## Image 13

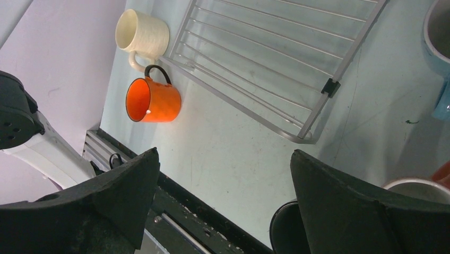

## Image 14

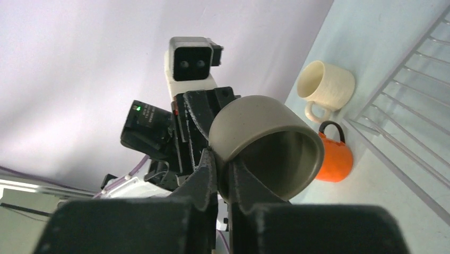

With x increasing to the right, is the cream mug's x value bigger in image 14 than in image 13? yes
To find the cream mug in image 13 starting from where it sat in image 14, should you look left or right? left
